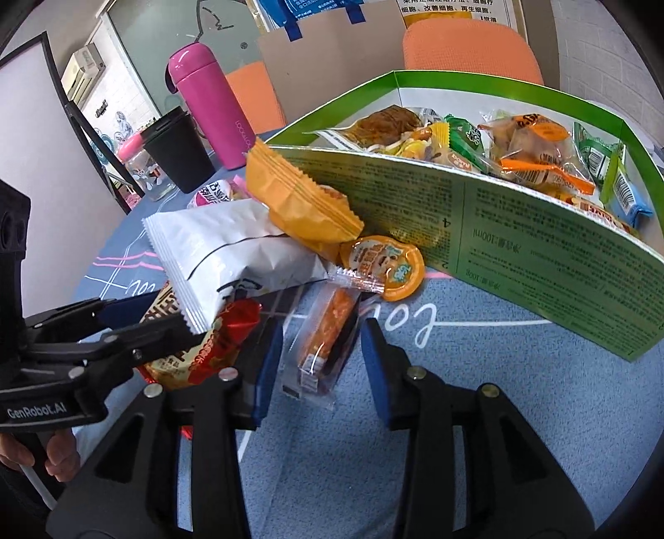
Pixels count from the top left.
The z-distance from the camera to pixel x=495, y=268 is 10 centimetres.
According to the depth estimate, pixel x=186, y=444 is 11 centimetres from the camera.
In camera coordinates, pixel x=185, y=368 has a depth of 11 centimetres.
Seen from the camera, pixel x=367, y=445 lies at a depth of 9 centimetres.
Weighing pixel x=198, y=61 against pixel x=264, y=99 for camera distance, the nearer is pixel x=198, y=61.
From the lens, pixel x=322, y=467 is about 9 centimetres away.
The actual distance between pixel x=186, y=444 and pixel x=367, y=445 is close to 11 centimetres.
